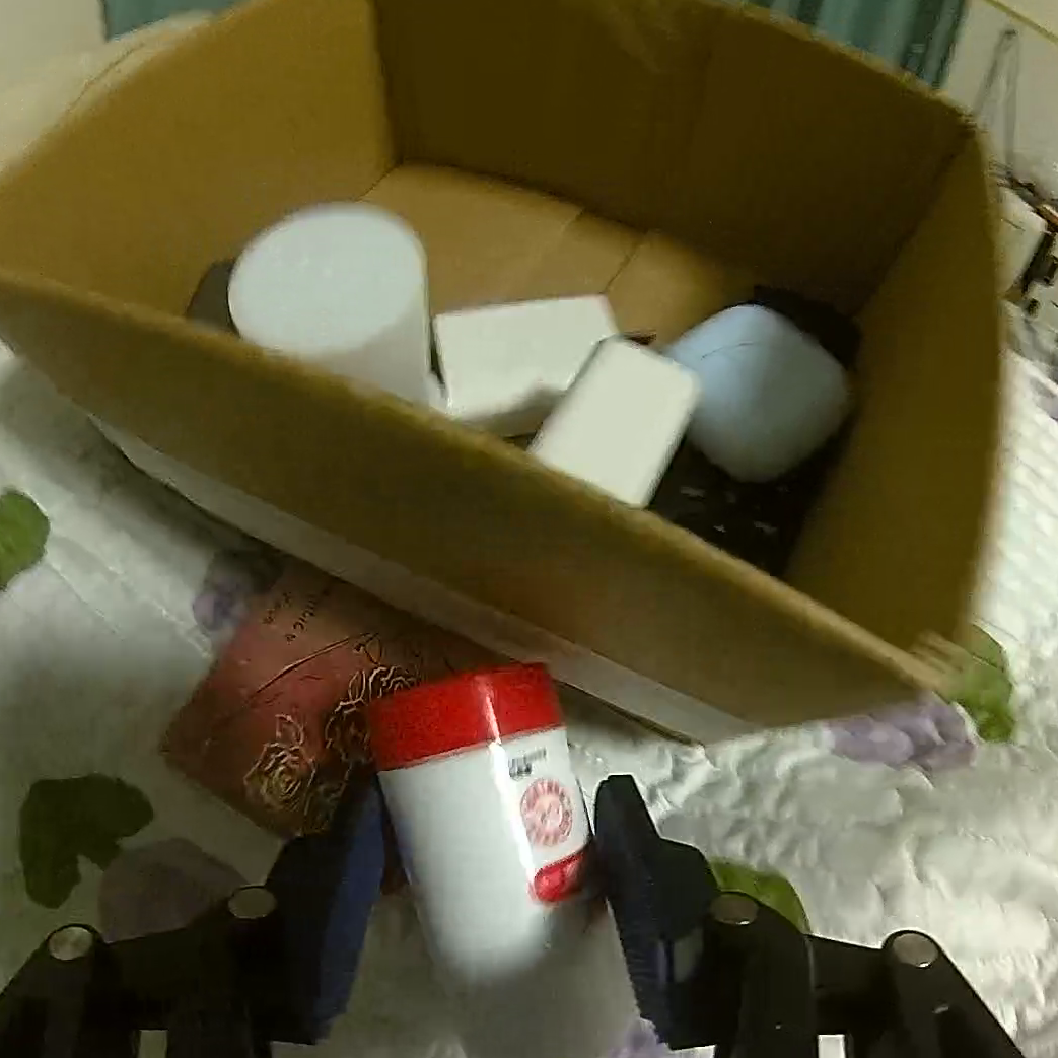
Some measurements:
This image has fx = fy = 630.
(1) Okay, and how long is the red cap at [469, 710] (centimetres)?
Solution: 3.3 centimetres or so.
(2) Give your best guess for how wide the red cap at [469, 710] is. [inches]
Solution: About 0.5 inches across.
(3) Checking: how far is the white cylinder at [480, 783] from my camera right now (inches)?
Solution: That's 3.9 inches.
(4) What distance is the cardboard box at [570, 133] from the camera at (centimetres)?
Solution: It's 18.1 centimetres away.
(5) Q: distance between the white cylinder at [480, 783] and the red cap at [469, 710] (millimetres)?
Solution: It's about 12 millimetres.
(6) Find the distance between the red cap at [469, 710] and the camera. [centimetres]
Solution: Somewhere near 10.1 centimetres.
